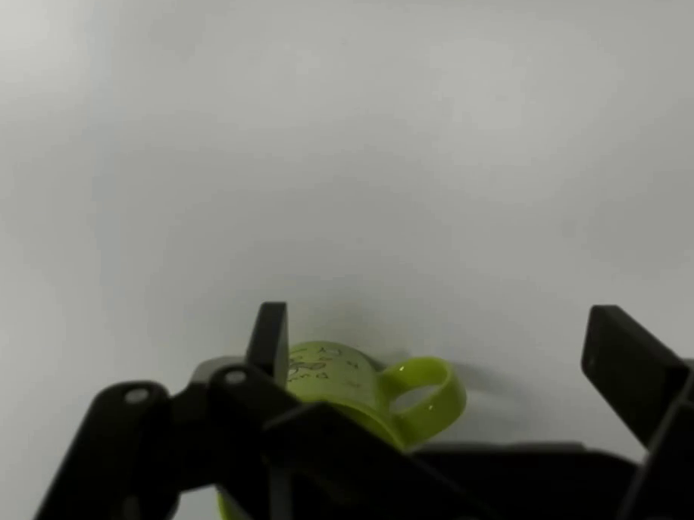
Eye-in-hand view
distance camera the cup at (332, 373)
(Unit: centimeters) Just the number.
26.8
